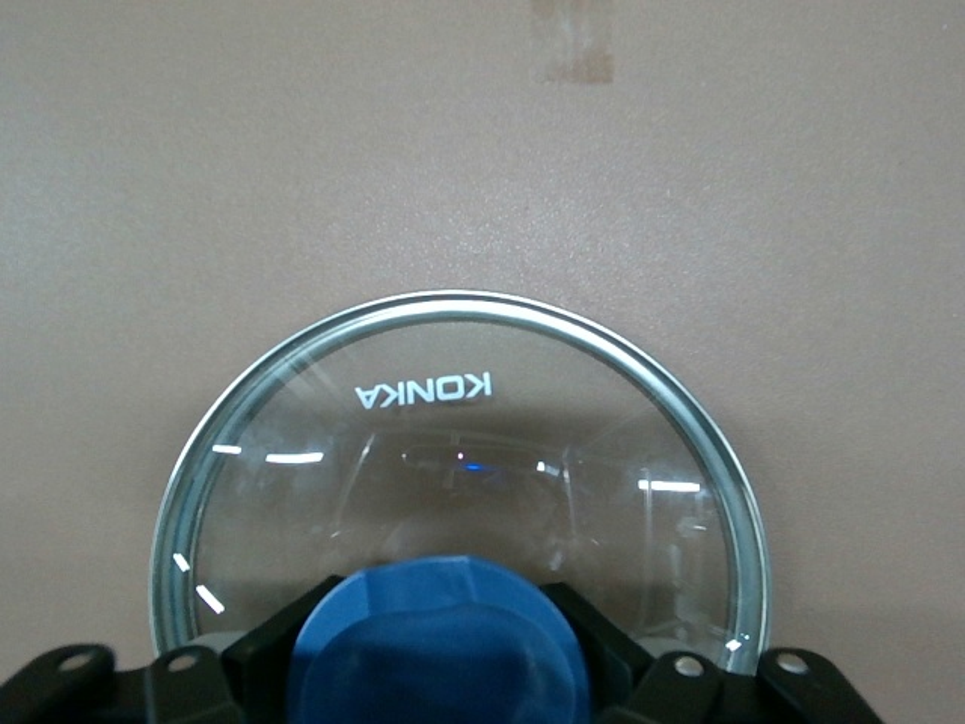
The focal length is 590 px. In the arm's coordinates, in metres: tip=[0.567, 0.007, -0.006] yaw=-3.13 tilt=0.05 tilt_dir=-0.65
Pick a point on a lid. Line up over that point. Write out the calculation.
Lid: pixel (441, 423)
Going straight down, the gripper lands at: (450, 589)
Offset right in the picture ≈ -0.001 m
Offset up in the picture ≈ 0.047 m
Picture right, in the arm's axes = (cos(yaw), sin(yaw)) = (cos(-3.13), sin(-3.13)) = (-1.000, -0.012)
Picture up, in the arm's axes = (-sin(yaw), cos(yaw)) = (0.012, -1.000)
Move = offset right × picture right + offset up × picture up = -0.001 × (-1.000, -0.012) + 0.047 × (0.012, -1.000) = (0.002, -0.047) m
Goal = tip + move = (0.567, 0.007) + (0.002, -0.047) = (0.569, -0.040) m
Distance to move = √(0.002² + (-0.047)²) = 0.047 m
Lined up to begin with (within 0.02 m)? 0.047 ≥ 0.02, so no
